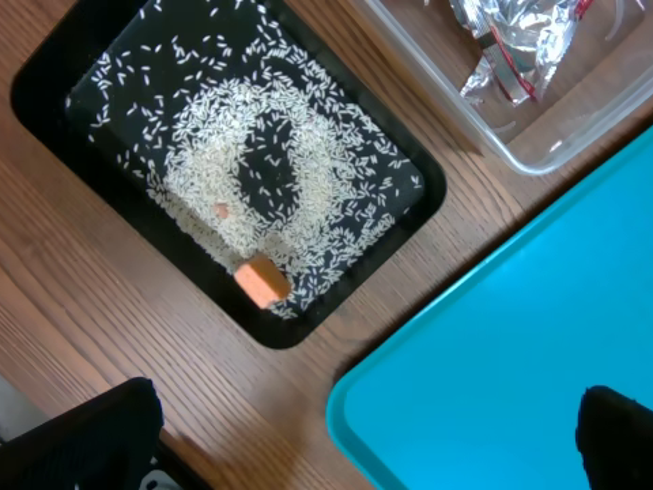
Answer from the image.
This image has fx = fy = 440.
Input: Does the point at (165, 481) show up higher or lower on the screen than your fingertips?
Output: lower
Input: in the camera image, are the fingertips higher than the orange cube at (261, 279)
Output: no
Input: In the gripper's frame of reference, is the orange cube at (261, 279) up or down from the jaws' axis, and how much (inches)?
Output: down by 3.6 in
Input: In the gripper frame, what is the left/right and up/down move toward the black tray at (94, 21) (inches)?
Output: left by 7.6 in; up by 3.1 in
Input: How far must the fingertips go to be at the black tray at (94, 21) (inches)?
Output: ~13.5 in
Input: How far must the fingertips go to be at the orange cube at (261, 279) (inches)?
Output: ~9.4 in
